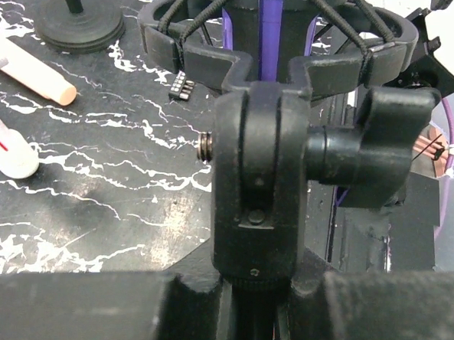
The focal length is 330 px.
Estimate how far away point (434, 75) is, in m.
0.31
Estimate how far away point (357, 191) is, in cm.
6.8
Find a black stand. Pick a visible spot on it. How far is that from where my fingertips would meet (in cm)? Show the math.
Where the fingertips would meet: at (256, 215), depth: about 14.9 cm
Black stand: at (77, 22), depth: about 41.9 cm
Forward = object depth - fingertip depth = 41.9 - 14.9 = 27.0 cm
Right of the fingertips: about -23.3 cm
Down from the fingertips: about -21.3 cm
Distance = sqrt(forward^2 + right^2 + down^2) = sqrt(27.0^2 + (-23.3)^2 + (-21.3)^2) = 41.5 cm
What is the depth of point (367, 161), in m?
0.06
